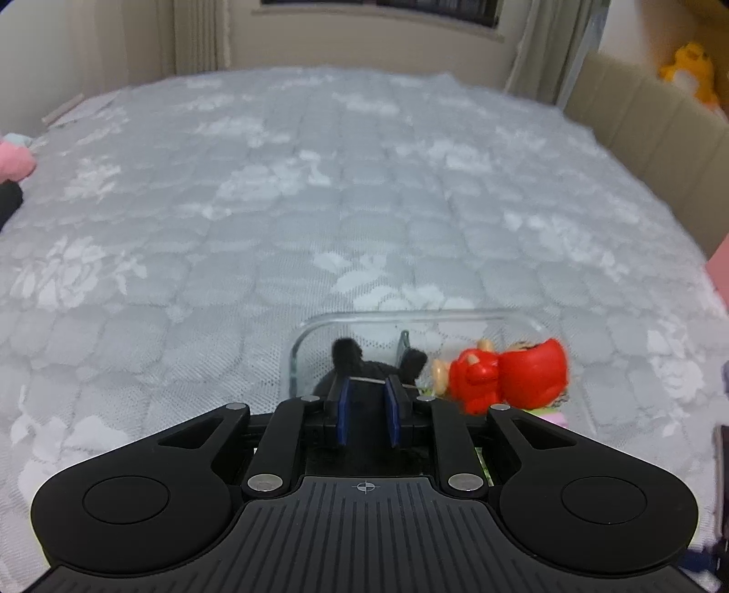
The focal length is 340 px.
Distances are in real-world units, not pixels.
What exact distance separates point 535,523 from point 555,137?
3.193ft

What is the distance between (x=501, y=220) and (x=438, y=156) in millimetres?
183

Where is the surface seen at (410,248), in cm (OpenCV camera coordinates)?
(4.8, -5.5, 35.8)

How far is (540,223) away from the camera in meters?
0.42

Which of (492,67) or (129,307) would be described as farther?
(492,67)

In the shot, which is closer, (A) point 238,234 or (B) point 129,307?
(B) point 129,307

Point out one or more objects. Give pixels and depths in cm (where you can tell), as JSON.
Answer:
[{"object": "beige headboard", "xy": [647, 128]}, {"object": "black plush toy", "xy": [346, 354], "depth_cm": 17.4}, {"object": "grey flowered quilt", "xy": [319, 205], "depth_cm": 39.4}, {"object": "red figure toy", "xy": [506, 374], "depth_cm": 19.9}, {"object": "yellow plush", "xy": [690, 69]}, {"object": "clear glass container", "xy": [301, 338]}]

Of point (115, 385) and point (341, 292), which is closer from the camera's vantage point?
point (115, 385)

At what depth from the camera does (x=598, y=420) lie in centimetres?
23.7

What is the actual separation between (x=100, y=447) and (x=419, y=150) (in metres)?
0.58

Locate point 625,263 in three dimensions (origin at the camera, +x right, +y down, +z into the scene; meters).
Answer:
(0.389, -0.055, 0.399)

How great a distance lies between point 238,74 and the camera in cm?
88.1

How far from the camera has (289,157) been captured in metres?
0.47

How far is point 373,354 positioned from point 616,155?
110.0cm

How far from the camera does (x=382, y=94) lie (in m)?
0.77

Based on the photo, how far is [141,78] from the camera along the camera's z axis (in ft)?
3.93

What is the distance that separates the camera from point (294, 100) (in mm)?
677

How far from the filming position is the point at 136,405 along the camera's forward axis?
209 mm
